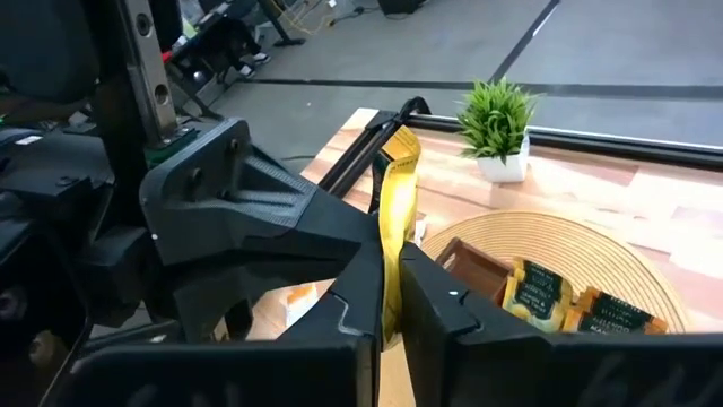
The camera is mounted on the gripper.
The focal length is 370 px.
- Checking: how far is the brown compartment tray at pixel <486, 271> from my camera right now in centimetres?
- Around 47.2 centimeters.
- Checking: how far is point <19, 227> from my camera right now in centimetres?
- Around 10.2 centimeters.
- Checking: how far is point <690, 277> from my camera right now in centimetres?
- Around 38.5 centimeters.
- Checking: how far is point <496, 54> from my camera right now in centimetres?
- Around 232.3 centimeters.
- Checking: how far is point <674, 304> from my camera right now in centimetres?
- Around 37.5 centimeters.
